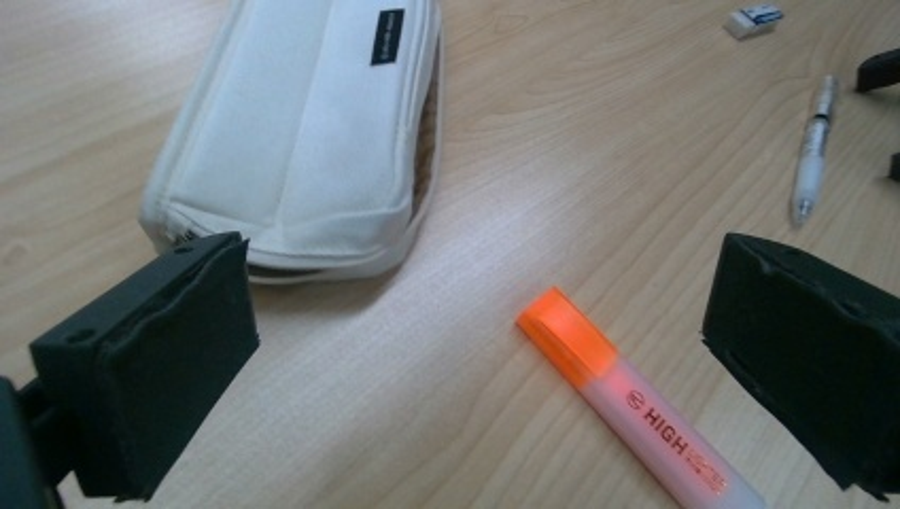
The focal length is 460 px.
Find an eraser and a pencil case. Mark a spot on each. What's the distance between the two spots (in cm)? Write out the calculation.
Eraser: at (754, 20), depth: about 33.8 cm
Pencil case: at (298, 162), depth: about 20.3 cm
Offset in the image plane: about 32.1 cm
Depth offset = 33.8 - 20.3 = 13.5 cm
Total distance = sqrt(offset in the image plane^2 + depth offset^2) = sqrt(32.1^2 + 13.5^2) = 34.8 cm
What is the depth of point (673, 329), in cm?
21.8
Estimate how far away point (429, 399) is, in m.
0.187
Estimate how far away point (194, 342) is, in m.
0.071
